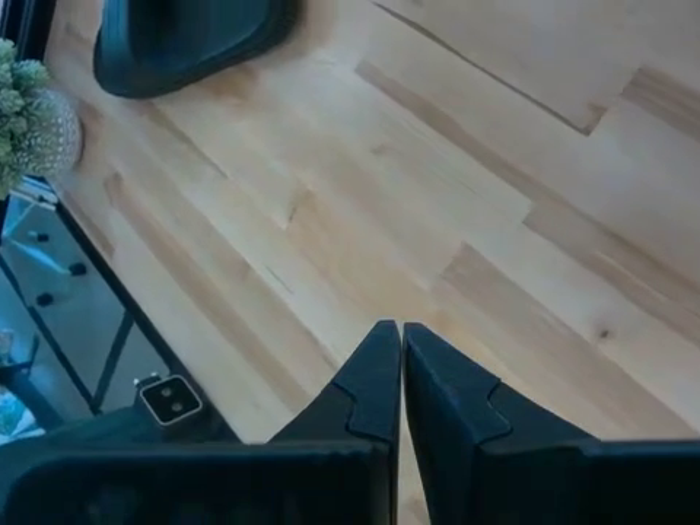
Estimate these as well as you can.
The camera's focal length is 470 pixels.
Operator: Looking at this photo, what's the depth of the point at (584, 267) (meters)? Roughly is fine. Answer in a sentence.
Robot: In this image, the depth of the point at (584, 267) is roughly 0.26 meters.
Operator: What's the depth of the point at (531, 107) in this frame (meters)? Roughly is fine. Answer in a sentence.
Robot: The distance between the lens and the point at (531, 107) is 0.26 meters.
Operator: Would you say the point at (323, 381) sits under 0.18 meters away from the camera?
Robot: no
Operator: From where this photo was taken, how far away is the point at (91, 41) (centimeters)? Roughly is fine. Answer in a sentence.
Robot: Seen from the camera, the point at (91, 41) lies at a depth of 51 centimeters.
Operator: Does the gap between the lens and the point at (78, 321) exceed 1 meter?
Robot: yes
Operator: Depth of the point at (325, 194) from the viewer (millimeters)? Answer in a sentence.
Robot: The camera is separated from the point at (325, 194) by 352 millimeters.
